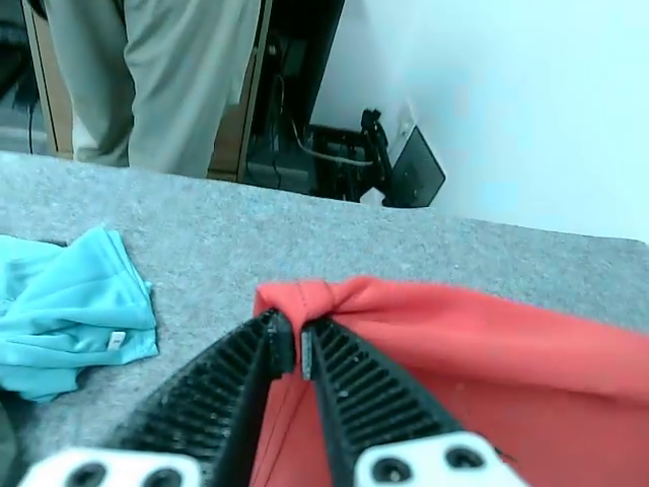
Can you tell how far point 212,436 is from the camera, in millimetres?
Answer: 82 mm
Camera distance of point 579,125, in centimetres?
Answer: 83 cm
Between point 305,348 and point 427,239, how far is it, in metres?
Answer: 0.54 m
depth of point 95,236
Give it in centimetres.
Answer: 46 cm
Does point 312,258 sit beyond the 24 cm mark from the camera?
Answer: yes
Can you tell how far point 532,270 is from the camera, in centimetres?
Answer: 62 cm
